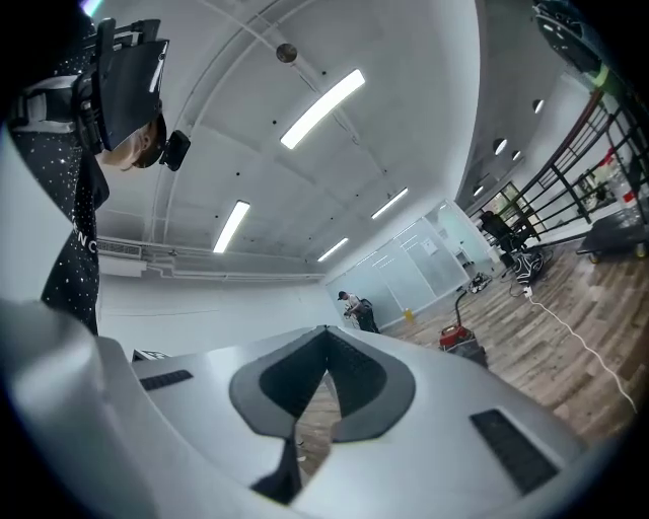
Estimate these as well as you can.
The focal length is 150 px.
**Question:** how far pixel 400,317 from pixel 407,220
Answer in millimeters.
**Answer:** 3333 mm

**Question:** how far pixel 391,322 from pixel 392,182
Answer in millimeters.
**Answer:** 4769 mm

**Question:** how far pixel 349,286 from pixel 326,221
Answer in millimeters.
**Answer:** 2677 mm

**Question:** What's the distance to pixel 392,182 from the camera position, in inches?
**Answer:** 180.8 in

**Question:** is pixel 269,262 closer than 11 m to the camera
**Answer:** yes

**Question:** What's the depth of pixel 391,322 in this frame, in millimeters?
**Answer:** 4843 mm

